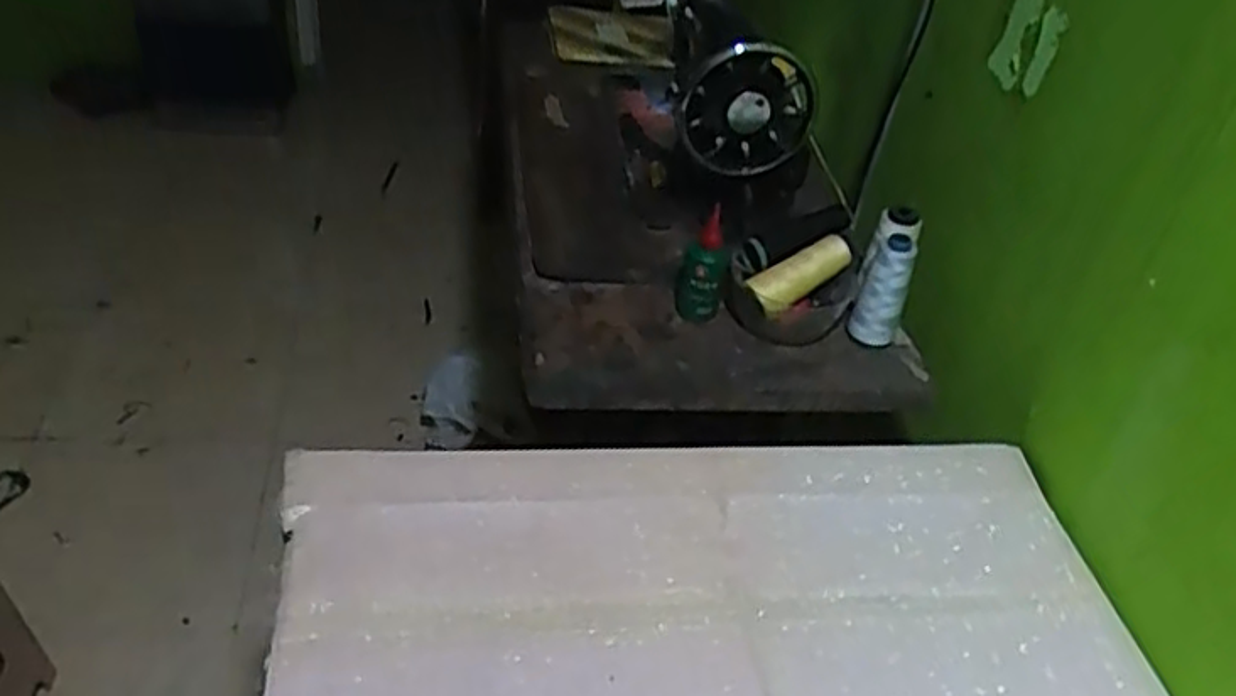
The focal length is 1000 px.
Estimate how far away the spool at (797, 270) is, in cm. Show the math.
Edges: (757, 299), (850, 248)
Actual size ≈ 10.3 cm
Size in the image = √((850 − 757)² + (299 − 248)²) = 106 px
Depth = focal length × actual size / size in the image = 1000 × 10.3 / 106 = 97.2 cm
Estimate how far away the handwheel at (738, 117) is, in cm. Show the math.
Edges: (677, 109), (814, 109)
Actual size ≈ 13.6 cm
Size in the image = 814 − 677 = 137 px
Depth = focal length × actual size / size in the image = 1000 × 13.6 / 137 = 99.3 cm
